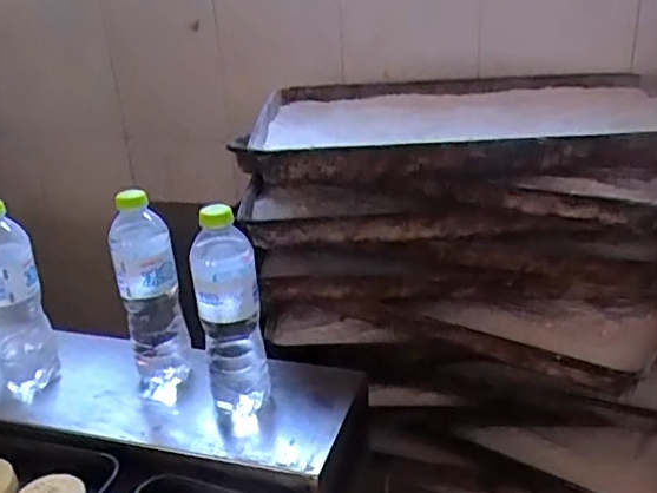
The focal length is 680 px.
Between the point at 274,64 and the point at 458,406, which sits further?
the point at 274,64

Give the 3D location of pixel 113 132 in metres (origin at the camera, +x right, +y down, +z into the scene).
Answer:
(-0.468, -0.249, 1.496)

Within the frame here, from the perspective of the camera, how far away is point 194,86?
132.7cm

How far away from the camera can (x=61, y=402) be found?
2.566ft

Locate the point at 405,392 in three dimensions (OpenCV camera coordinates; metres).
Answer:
(0.108, 0.206, 0.954)

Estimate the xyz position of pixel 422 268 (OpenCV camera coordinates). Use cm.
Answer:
(12.4, 2.9, 88.7)

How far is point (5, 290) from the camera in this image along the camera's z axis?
0.734 m

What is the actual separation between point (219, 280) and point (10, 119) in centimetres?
112.8

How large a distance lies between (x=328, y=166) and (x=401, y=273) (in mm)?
195

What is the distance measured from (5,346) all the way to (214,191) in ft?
2.320

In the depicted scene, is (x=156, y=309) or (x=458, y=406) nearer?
(x=156, y=309)

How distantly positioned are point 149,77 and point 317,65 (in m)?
0.378

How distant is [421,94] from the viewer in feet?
3.615

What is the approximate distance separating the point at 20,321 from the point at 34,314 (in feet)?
0.055

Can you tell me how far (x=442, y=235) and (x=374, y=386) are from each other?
0.876ft

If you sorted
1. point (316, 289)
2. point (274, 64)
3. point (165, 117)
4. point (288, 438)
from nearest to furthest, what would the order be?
1. point (288, 438)
2. point (316, 289)
3. point (274, 64)
4. point (165, 117)

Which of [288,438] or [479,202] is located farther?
[479,202]

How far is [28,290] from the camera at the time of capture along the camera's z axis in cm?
75.7

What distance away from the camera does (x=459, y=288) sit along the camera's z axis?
87.7cm

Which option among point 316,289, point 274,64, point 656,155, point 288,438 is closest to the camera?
point 288,438

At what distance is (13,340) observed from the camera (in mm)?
801

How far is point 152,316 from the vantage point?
2.539 feet

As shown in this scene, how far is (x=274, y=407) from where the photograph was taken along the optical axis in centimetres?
75.5
